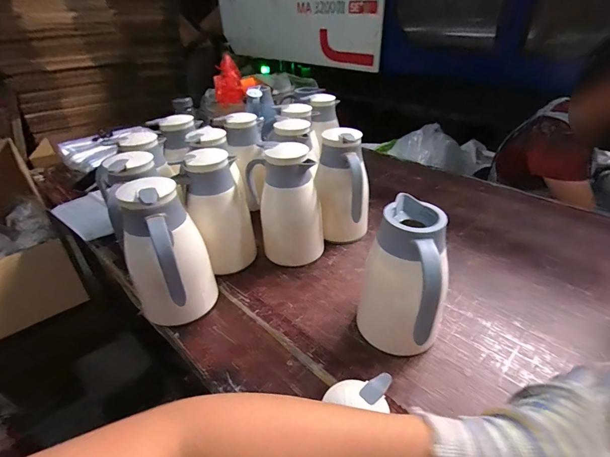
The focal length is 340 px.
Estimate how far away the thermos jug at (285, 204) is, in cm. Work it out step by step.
Edge pixels: (278, 143), (292, 266)
Actual span ≈ 26.8 cm
Apparent span = √((292 - 278)² + (266 - 143)²) = 124 px
Distance from the camera = focal length × actual span / apparent span = 340 × 26.8 / 124 = 73.5 cm
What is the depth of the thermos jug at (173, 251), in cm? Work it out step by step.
Edge pixels: (140, 178), (188, 323)
Actual span ≈ 26.3 cm
Apparent span = √((188 - 140)² + (323 - 178)²) = 153 px
Distance from the camera = focal length × actual span / apparent span = 340 × 26.3 / 153 = 58.4 cm
